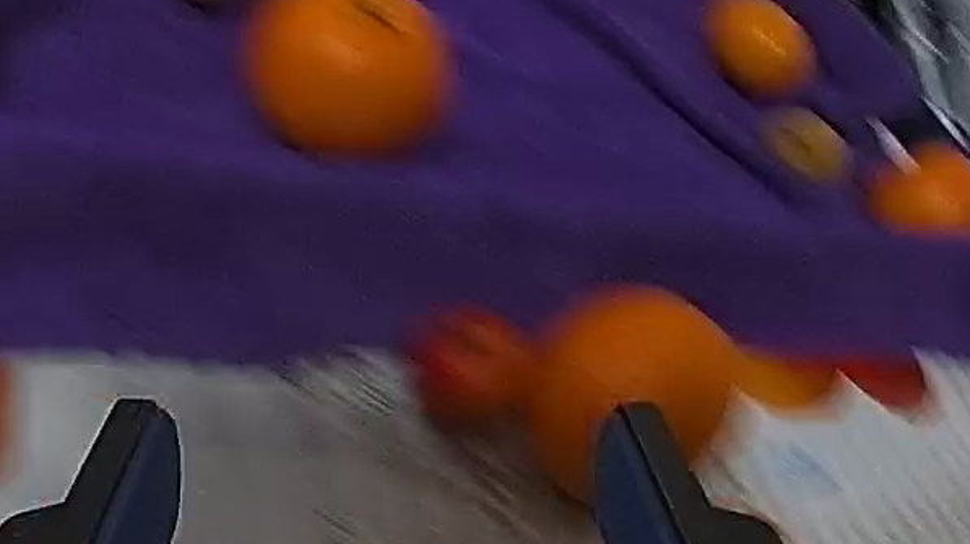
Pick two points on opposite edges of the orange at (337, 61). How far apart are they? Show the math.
Actual size ≈ 4.4 cm
Endpoints: (242, 61), (452, 61)
Size in the image = 452 - 242 = 210 px
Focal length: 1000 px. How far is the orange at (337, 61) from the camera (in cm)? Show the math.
Depth = focal length * actual size / size in the image = 1000 * 4.4 / 210 = 21.0 cm
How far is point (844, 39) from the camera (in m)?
0.351
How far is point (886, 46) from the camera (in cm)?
34.3
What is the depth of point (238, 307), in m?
0.169
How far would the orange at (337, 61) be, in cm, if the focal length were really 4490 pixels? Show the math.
Depth = focal length * actual size / size in the image = 4490 * 4.4 / 210 = 94.1 cm
